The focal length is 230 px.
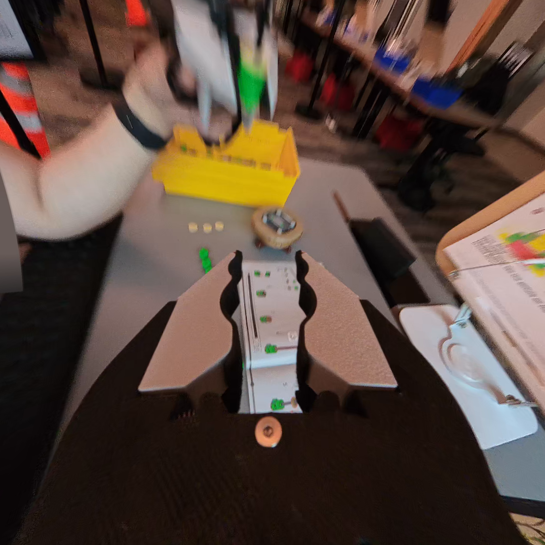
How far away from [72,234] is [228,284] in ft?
1.221

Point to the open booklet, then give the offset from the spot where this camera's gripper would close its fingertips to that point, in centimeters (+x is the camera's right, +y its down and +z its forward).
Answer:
(271,318), offset (0.0, 8.8, 22.0)

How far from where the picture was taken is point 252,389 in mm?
307

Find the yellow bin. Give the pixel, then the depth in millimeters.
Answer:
(227, 180), 477 millimeters

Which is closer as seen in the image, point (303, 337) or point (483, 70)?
point (303, 337)

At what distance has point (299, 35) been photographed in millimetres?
4074

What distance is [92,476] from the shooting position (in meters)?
0.047

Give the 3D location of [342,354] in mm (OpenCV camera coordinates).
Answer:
(22, 26, 72)

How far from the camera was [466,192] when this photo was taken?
275.7 cm

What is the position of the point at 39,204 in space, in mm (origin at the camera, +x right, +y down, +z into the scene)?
(-303, -88, 298)

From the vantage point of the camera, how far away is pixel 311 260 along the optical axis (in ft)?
0.397

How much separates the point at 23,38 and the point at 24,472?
0.851 metres

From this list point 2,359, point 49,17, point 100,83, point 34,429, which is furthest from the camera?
point 49,17

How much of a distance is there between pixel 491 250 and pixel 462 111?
2.382m

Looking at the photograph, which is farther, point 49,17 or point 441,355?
point 49,17

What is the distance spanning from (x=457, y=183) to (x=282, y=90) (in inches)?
107.73

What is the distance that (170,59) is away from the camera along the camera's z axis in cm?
17.2

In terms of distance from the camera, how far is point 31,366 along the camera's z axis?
0.253 meters

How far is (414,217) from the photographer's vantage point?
2123 mm
